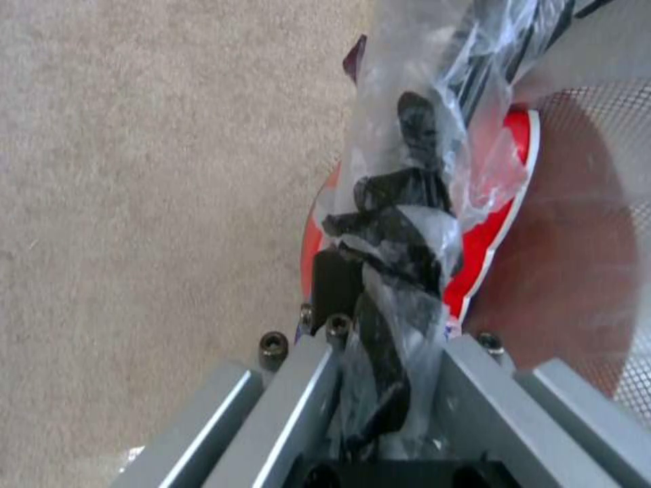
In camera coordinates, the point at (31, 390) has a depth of three hundred twenty-six millimetres.
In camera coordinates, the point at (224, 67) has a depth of four hundred forty-seven millimetres.
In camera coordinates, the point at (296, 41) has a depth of four hundred eighty-seven millimetres.
